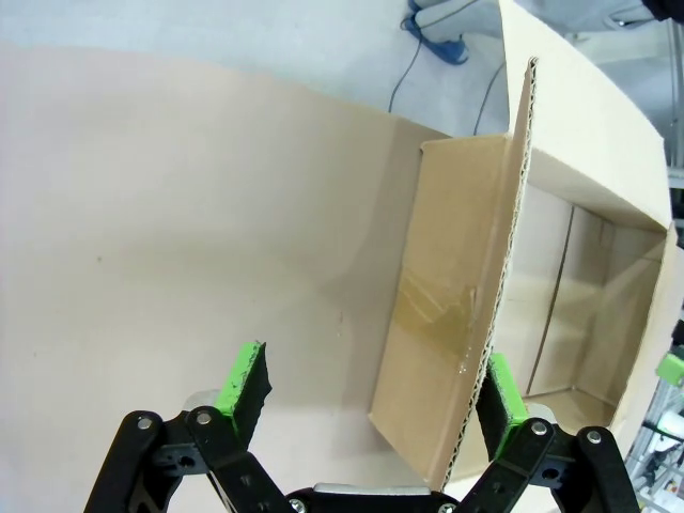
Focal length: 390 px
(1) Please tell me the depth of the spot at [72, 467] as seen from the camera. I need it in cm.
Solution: 24.6 centimetres
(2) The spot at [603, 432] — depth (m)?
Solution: 0.092 metres
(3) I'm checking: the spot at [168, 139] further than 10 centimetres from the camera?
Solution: yes
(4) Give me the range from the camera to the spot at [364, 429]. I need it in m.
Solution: 0.350 metres
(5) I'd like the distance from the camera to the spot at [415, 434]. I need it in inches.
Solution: 10.8 inches
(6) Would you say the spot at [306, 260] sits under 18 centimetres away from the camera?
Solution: no
